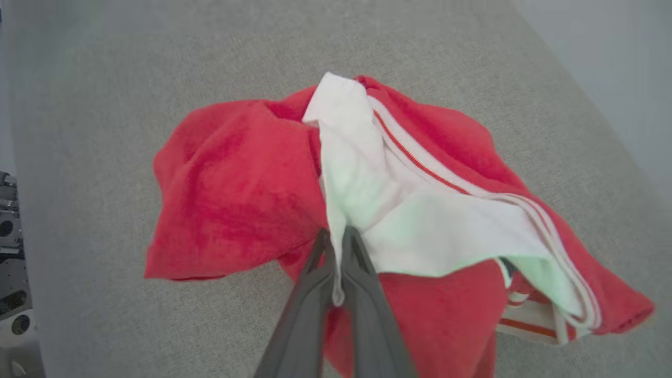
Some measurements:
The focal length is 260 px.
(1) is the surface at <454, 132> closer than 8.4 centimetres to the camera
Reply YES or NO.
Solution: NO
(2) What's the distance between the surface at <167, 352> and the surface at <454, 132>?
Solution: They're about 20.8 centimetres apart.
(3) Judging by depth only, is the surface at <68, 253> nearer to the viewer than the surface at <58, 92>? Reply YES or NO.
Solution: YES
(4) Need the farther of the surface at <167, 352> and the surface at <321, 37> from the camera.
Solution: The surface at <321, 37> is the farther one.
(5) Estimate the camera's range to the surface at <533, 118>.
Solution: Depth: 19.4 centimetres.
(6) Judge whether the surface at <346, 55> lies more than 10 centimetres away from the camera. Reply YES or NO.
Solution: YES
